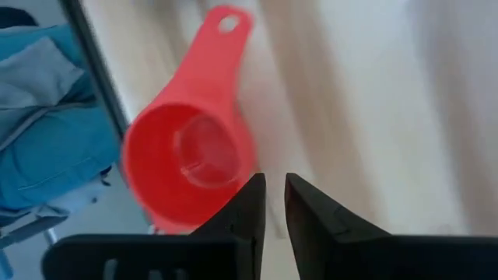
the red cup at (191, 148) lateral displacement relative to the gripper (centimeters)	6.1 left
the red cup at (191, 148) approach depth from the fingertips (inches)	3.9
